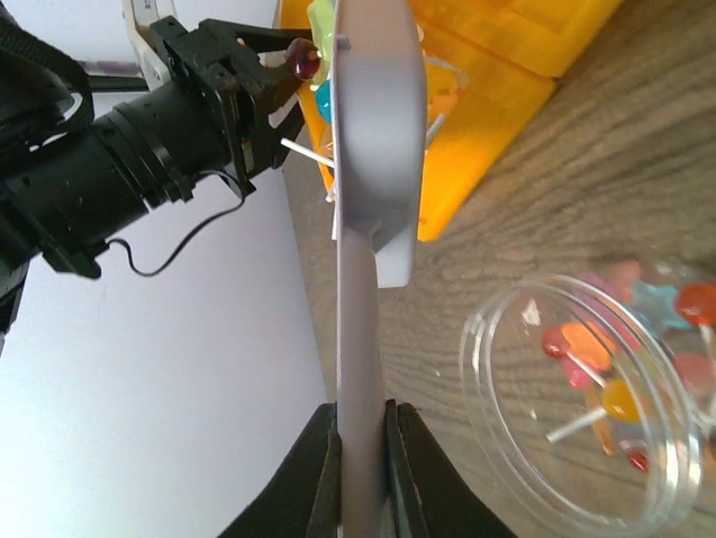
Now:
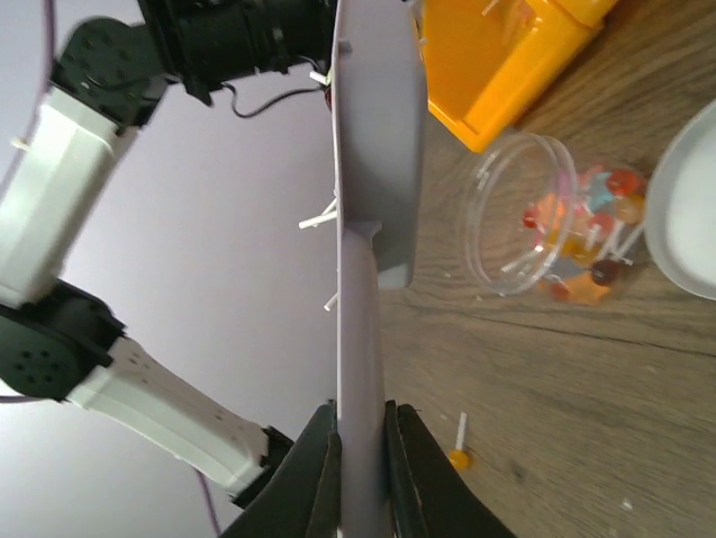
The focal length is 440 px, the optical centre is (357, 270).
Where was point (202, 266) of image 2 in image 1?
[143, 407]
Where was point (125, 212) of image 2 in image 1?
[24, 385]
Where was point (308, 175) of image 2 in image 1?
[225, 258]
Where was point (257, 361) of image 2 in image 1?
[247, 484]
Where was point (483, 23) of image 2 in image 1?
hidden
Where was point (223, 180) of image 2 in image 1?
[130, 302]
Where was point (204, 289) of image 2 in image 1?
[155, 433]
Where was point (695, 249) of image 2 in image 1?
out of view
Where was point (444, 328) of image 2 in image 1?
[459, 441]
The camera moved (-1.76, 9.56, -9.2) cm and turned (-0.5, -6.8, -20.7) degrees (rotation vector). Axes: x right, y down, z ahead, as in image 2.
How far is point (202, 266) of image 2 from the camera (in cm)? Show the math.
Same point in image 1: (143, 407)
Lens distortion: small
Corrected for the turn = (143, 407) rotated by (0.5, 6.8, 20.7) degrees = (172, 325)
Parallax in y = 325 − 266 = 59 px
Pixels from centre = 325 − 270 = 55 px
Depth = (focal length × move down − pixels from centre × move ahead) ÷ parallax = (440 × 9.56 − 55 × (-9.2)) ÷ 59 = (4206.4 − (-506)) ÷ 59 = 4712.4 ÷ 59 = 79.9 cm
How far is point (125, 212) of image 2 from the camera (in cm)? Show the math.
Same point in image 1: (24, 385)
Lens distortion: small
Corrected for the turn = (24, 385) rotated by (0.5, 6.8, 20.7) degrees = (83, 266)
Parallax in y = 266 − 212 = 54 px
Pixels from centre = 266 − 270 = -4 px
Depth = (focal length × move down − pixels from centre × move ahead) ÷ parallax = (440 × 9.56 − (-4) × (-9.2)) ÷ 54 = (4206.4 − 36.8) ÷ 54 = 4169.6 ÷ 54 = 77.2 cm
